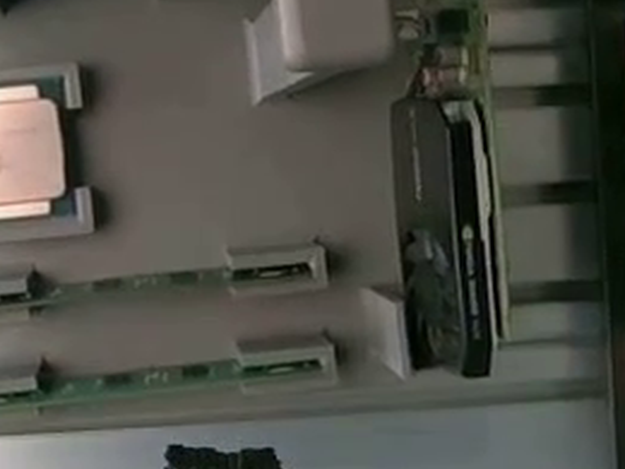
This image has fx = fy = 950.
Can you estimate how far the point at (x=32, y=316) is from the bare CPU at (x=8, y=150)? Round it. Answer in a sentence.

Taking depth into account, the bare CPU at (x=8, y=150) and the point at (x=32, y=316) are 6 cm apart.

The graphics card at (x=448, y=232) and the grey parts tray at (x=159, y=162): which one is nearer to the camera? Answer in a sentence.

Of the grey parts tray at (x=159, y=162) and the graphics card at (x=448, y=232), the one nearer the lens is the graphics card.

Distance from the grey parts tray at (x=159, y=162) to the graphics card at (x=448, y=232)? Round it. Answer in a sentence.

The grey parts tray at (x=159, y=162) lies at a distance from the graphics card at (x=448, y=232) of about 12 cm.

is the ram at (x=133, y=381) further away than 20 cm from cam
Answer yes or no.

Yes

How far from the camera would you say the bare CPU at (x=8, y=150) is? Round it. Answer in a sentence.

The scene depth at the bare CPU at (x=8, y=150) is 34 cm.

